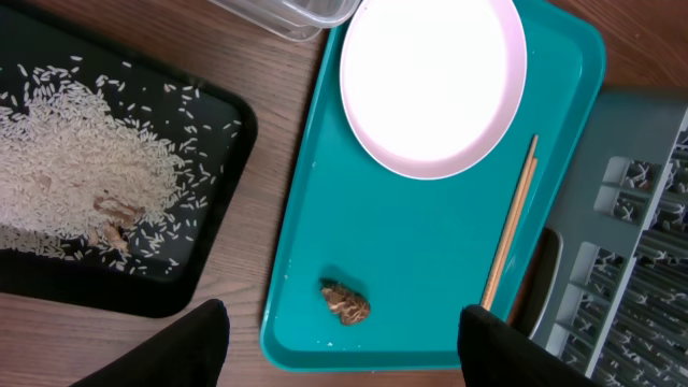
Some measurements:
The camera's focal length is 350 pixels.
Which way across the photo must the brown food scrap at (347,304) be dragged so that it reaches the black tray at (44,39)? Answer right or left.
left
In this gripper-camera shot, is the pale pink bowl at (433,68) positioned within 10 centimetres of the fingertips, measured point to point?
no
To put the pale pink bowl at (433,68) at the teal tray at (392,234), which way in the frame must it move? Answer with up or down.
down
